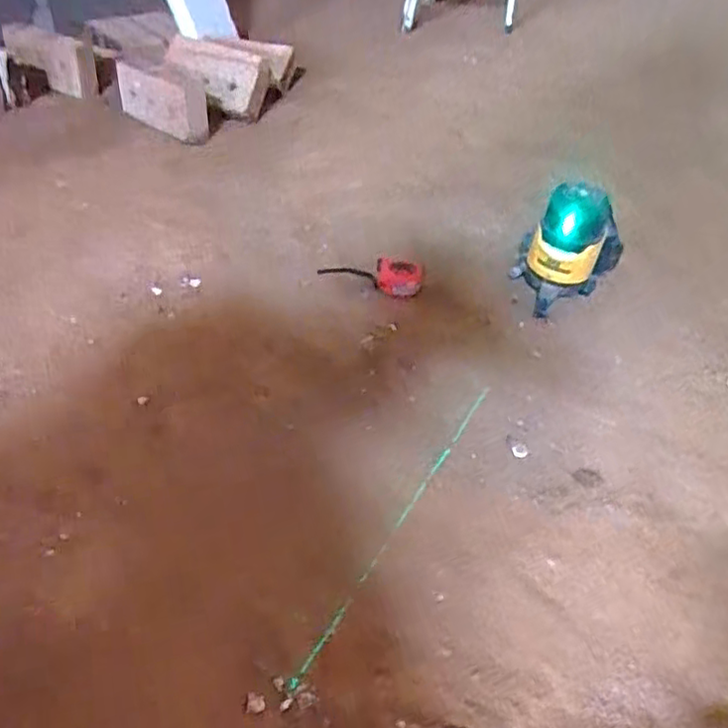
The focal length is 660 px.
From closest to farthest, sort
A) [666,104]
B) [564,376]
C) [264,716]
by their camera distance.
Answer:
[264,716] → [564,376] → [666,104]

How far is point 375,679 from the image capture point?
0.580m

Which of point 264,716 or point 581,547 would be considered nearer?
point 264,716

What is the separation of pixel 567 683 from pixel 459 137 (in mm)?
1100

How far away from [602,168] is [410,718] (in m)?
1.163

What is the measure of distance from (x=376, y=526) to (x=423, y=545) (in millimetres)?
52

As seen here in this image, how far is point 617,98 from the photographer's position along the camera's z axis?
1363 millimetres

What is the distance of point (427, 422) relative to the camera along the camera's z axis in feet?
2.678

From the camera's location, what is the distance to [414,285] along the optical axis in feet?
3.271

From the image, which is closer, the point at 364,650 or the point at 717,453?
the point at 364,650

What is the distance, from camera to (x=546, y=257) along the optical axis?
37.36 inches

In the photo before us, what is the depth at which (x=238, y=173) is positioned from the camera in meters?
1.201

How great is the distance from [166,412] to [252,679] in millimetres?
348

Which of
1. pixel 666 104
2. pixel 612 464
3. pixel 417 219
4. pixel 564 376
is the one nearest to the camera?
pixel 612 464

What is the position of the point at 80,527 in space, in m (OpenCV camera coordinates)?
(-0.284, 0.164, 0.665)

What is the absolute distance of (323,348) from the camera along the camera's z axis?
0.899 m

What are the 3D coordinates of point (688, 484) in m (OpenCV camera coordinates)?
(0.379, 0.141, 0.774)

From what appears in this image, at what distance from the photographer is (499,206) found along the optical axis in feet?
3.986

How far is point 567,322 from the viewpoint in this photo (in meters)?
0.981

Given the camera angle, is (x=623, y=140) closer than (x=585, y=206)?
No

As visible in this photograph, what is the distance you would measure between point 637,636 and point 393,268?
58.4 centimetres

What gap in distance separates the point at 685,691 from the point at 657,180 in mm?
1027

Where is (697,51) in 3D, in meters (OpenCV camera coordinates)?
(0.623, -0.584, 1.237)
